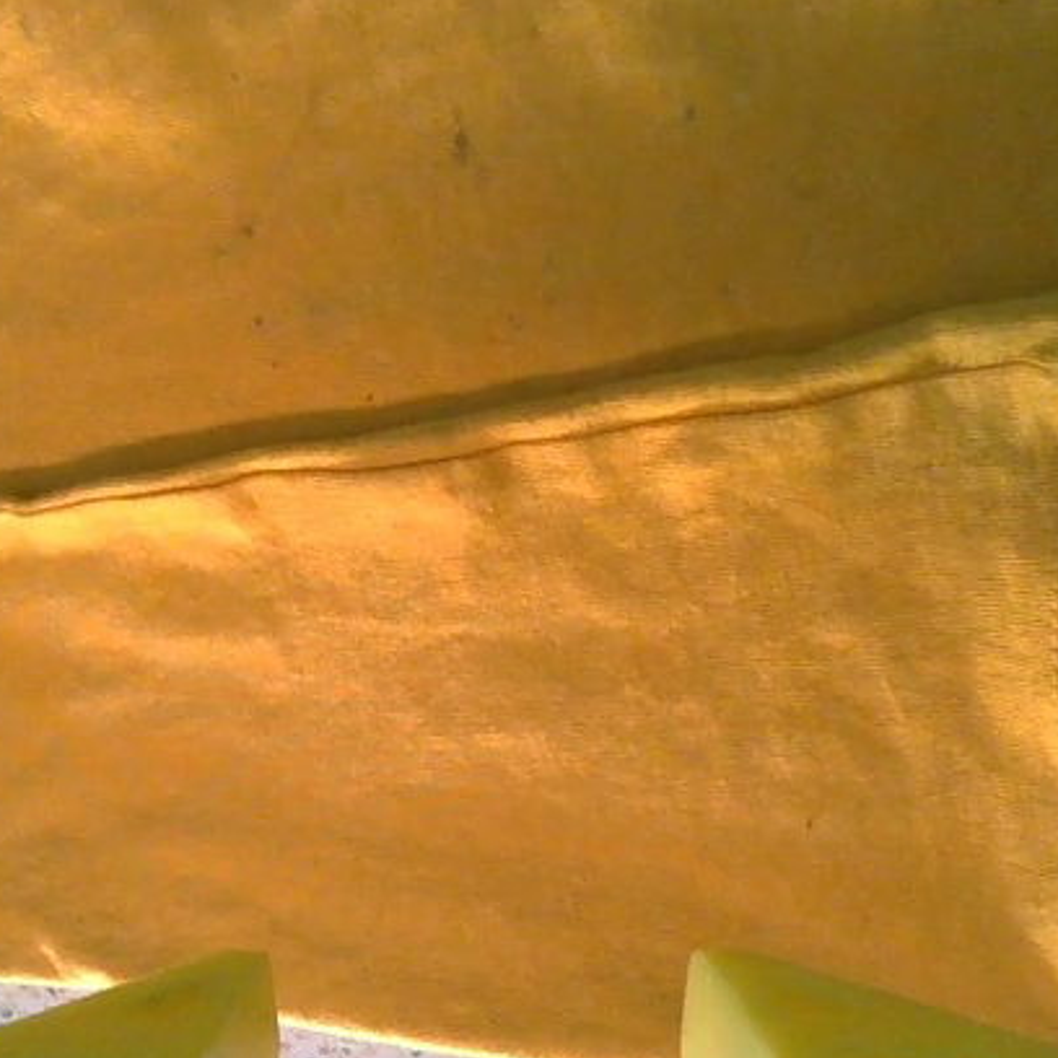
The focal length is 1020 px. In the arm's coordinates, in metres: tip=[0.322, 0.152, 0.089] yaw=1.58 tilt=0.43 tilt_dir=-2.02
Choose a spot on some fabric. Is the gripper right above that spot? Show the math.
Fabric: at (24, 247)
Where the gripper would land: (658, 716)
Gap right in the picture ≈ -0.116 m
Gap up in the picture ≈ 0.076 m
Picture right, in the arm's axes = (cos(yaw), sin(yaw)) = (cos(1.58), sin(1.58)) = (-0.009, 1.000)
Picture up, in the arm's axes = (-sin(yaw), cos(yaw)) = (-1.000, -0.009)
Move = gap right · picture right + gap up · picture up = -0.116 · (-0.009, 1.000) + 0.076 · (-1.000, -0.009) = (-0.075, -0.117) m
Target = tip + move = (0.322, 0.152) + (-0.075, -0.117) = (0.247, 0.035) m
Length of the move = √((-0.075)² + (-0.117)²) = 0.139 m
Lined up (within 0.02 m)? 0.139 ≥ 0.02, so no
